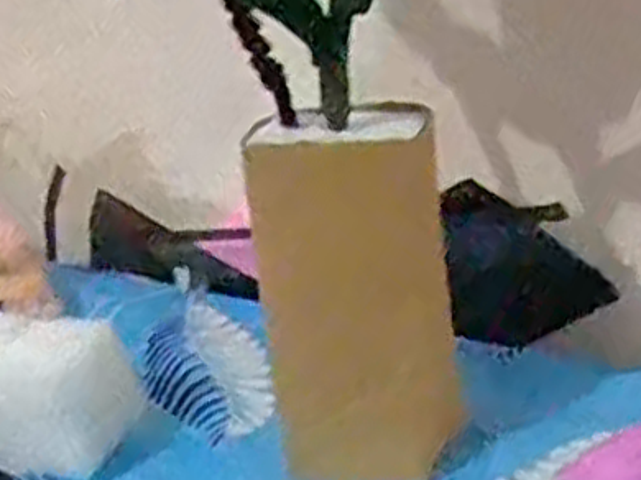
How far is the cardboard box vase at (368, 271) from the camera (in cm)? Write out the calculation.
Edges: (356, 107), (394, 479)
Actual span: about 14.0 cm
Span in pixels = sqrt((394 - 356)^2 + (479 - 107)^2) = 374 px
Focal length: about 1100 px
Distance = focal length * actual span / span in pixels = 1100 * 14.0 / 374 = 41.2 cm
